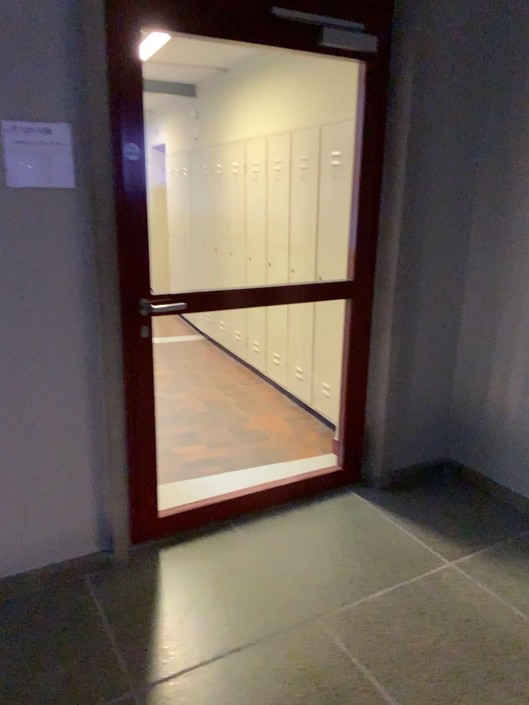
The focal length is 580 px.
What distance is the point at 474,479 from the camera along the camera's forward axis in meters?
3.07

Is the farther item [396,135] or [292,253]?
[292,253]

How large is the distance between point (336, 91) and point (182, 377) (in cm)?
254

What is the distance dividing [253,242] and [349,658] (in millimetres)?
3269

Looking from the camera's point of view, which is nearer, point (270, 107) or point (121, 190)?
point (121, 190)

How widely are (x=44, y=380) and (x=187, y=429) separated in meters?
1.69

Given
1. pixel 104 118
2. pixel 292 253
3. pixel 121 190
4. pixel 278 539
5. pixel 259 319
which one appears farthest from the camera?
pixel 259 319

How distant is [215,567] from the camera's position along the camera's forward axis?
239 cm

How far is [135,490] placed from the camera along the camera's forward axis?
8.13 feet

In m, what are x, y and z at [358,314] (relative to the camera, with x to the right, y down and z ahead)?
(0.46, -0.15, 2.83)

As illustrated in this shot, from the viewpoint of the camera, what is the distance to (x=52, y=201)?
1990mm

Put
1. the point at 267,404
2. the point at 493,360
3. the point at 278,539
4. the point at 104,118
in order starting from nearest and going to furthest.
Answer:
the point at 104,118 → the point at 278,539 → the point at 493,360 → the point at 267,404

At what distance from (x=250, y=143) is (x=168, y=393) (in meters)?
2.01

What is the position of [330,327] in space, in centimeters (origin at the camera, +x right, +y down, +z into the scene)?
(43, -11, 376)

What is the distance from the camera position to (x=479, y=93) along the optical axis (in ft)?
9.03

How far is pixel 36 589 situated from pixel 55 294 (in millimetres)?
1130

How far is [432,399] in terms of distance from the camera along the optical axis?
316cm

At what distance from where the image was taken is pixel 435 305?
299 cm

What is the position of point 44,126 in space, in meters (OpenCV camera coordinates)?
(-0.72, -0.72, 1.93)

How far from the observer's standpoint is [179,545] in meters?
2.52

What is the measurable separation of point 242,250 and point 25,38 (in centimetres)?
309

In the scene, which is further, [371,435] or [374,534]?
[371,435]

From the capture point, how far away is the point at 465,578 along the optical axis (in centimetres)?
233
